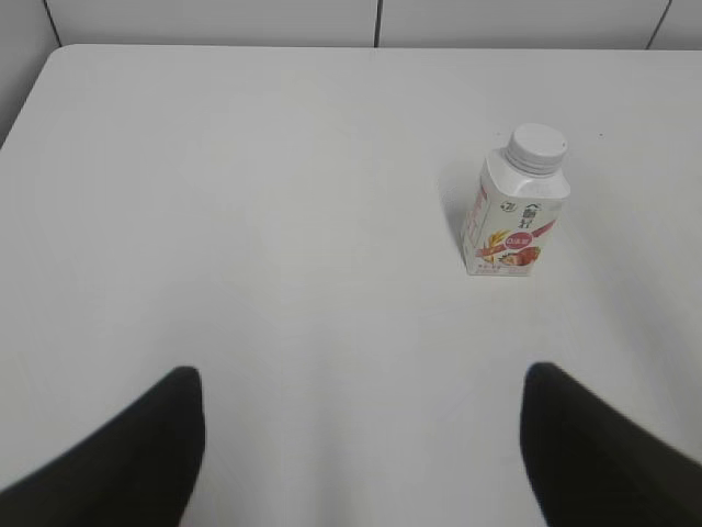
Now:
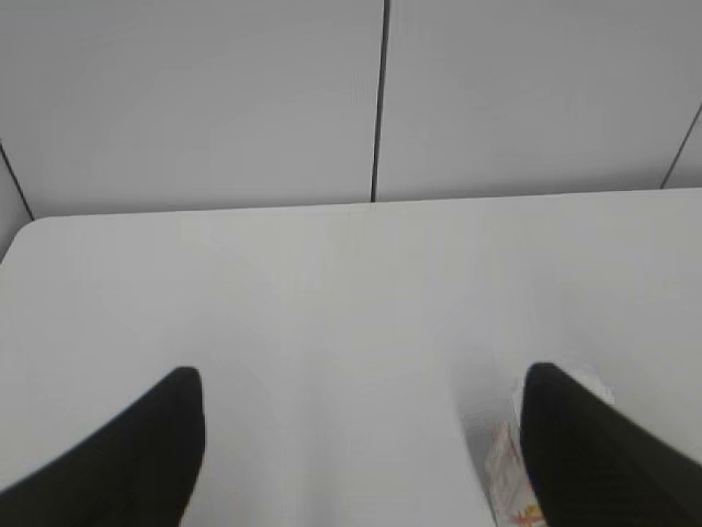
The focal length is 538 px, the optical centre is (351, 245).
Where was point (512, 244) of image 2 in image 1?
[502, 84]
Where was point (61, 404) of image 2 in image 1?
[100, 178]
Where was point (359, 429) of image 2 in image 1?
[356, 208]
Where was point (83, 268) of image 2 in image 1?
[110, 83]
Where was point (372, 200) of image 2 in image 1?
[375, 45]
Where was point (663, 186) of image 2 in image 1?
[648, 47]
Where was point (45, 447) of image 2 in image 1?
[89, 205]
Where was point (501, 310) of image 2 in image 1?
[487, 132]
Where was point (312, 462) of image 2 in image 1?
[316, 227]
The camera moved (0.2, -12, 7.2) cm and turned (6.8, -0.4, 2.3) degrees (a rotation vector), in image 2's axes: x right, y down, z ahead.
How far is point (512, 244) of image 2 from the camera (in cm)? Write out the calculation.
In image 1: (502, 84)
Lens distortion: small
With the camera's turn undone = (502, 84) rotated by (-6.8, 0.4, -2.3) degrees = (497, 145)
Parallax in y = 145 - 244 = -99 px
Pixels from centre = 145 - 245 = -100 px
Depth = (focal length · move down - pixels from centre · move ahead) / parallax = (538 · (-12) - (-100) · 7.2) / (-99) = (-6456 - (-720)) / (-99) = -5736 / (-99) = 57.9 cm
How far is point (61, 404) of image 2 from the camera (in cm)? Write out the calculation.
In image 1: (100, 178)
Lens distortion: small
With the camera's turn undone = (100, 178) rotated by (-6.8, 0.4, -2.3) degrees = (105, 252)
Parallax in y = 252 - 404 = -152 px
Pixels from centre = 252 - 245 = 7 px
Depth = (focal length · move down - pixels from centre · move ahead) / parallax = (538 · (-12) - 7 · 7.2) / (-152) = (-6456 - 50.4) / (-152) = -6506.4 / (-152) = 42.8 cm
